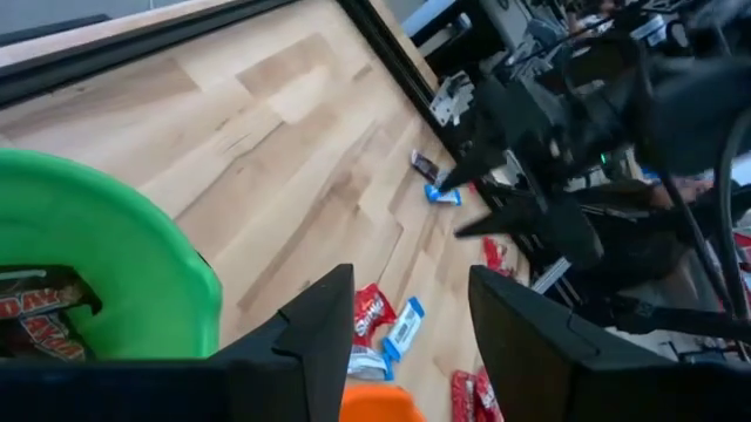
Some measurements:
fingers to the red candy wrapper at 373,311 forward along the approach axis:
286 mm.
claw alignment to the red candy wrapper at 373,311:
Left by 17 mm, down by 205 mm.
tool-frame planar TCP move to the dark brown candy at 42,288:
Left by 206 mm, down by 60 mm.
approach-axis distance from fingertips to the dark brown candy at 42,288:
93 mm.
